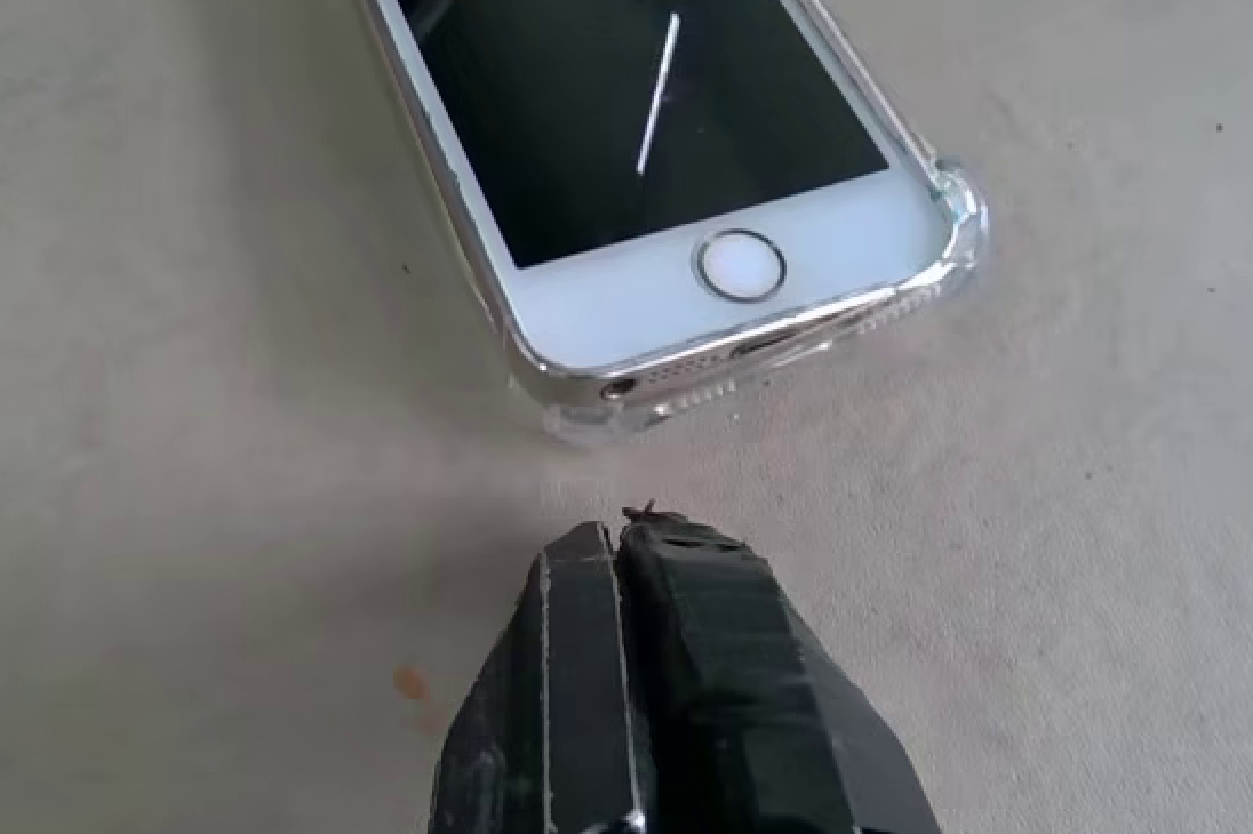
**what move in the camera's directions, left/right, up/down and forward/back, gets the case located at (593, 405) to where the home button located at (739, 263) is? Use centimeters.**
1.8 cm right, 1.7 cm up and 0.2 cm forward

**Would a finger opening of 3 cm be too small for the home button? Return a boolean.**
False

